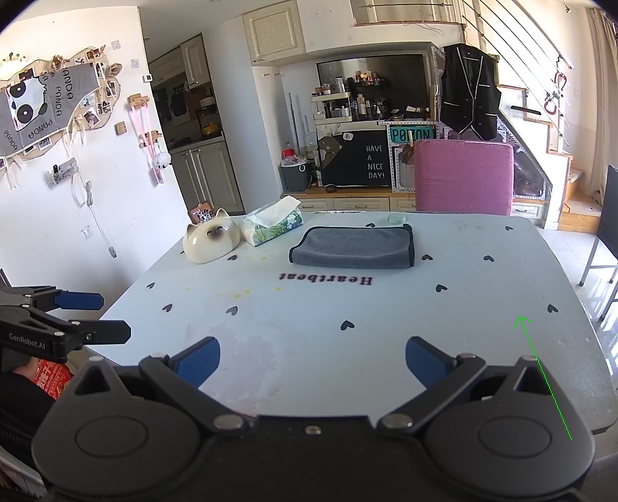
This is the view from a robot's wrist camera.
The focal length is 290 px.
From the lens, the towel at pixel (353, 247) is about 0.714 m away.
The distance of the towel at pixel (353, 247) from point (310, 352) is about 0.322 m.
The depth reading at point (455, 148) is 1.677 m.
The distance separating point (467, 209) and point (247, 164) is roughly 1.909 m.
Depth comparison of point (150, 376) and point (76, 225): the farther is point (76, 225).
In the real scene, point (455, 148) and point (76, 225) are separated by 2.212 m, point to point.
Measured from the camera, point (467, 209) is 1.851 m away.
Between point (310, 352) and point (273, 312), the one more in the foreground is point (310, 352).
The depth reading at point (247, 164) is 2.477 m.
